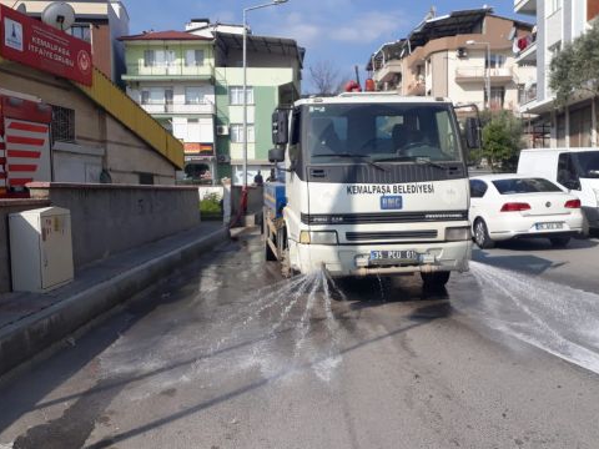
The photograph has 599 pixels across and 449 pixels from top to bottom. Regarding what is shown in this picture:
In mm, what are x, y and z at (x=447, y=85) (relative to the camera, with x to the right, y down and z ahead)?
(13297, -12516, 58745)

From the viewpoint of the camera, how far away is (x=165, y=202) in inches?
621

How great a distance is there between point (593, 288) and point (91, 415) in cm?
683

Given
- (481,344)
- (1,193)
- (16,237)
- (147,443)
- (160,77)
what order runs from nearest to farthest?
(147,443) < (481,344) < (16,237) < (1,193) < (160,77)

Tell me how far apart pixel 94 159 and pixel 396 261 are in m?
14.5

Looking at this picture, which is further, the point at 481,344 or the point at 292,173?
the point at 292,173

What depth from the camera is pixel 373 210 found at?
24.5 feet

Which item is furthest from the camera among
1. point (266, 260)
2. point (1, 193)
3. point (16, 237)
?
point (266, 260)

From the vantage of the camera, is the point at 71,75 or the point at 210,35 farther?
the point at 210,35

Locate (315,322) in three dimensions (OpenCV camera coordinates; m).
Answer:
(0.17, 1.07, 7.22)

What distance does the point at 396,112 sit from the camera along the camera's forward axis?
26.1 ft

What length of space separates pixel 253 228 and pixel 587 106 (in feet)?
58.4

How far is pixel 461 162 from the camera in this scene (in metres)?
7.77

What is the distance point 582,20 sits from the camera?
92.1 feet

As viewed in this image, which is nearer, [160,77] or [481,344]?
[481,344]

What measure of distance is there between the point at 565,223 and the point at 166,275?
7738mm

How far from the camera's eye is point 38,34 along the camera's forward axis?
16.3 metres

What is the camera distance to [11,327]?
5.90 m

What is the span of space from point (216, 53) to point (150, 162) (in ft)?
112

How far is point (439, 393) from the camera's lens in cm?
472

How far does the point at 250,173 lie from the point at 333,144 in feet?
163

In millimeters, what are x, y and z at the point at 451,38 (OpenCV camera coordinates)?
(13476, -16587, 58046)

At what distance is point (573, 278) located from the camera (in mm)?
9627
